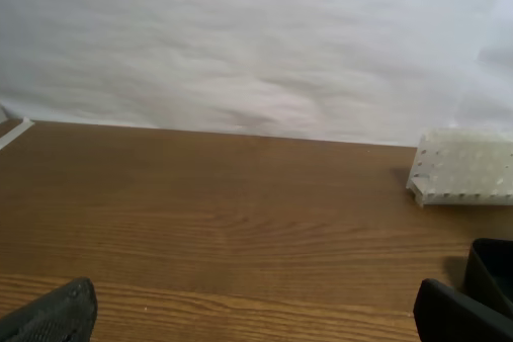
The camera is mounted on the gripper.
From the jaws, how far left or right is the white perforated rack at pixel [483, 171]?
28.0cm right.

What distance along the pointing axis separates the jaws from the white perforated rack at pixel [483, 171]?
Approx. 33.2cm.

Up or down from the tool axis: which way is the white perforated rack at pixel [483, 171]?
Down.

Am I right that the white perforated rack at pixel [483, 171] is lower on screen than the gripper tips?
No.

